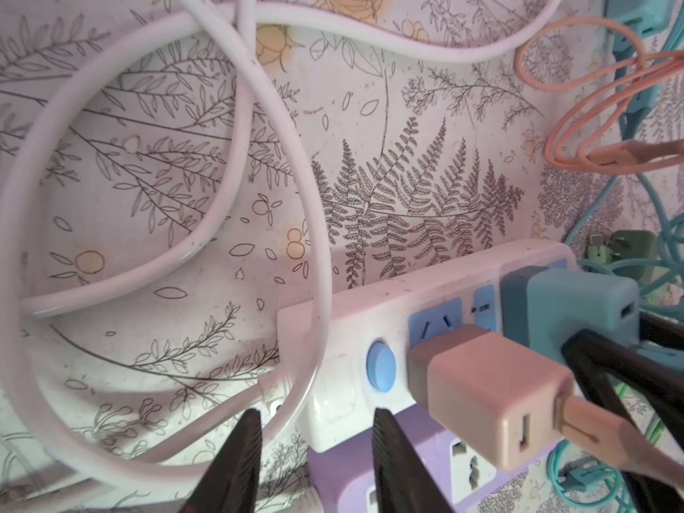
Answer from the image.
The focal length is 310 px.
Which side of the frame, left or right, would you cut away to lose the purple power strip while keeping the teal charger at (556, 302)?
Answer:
left
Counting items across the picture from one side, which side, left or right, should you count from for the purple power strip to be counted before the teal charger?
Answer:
left
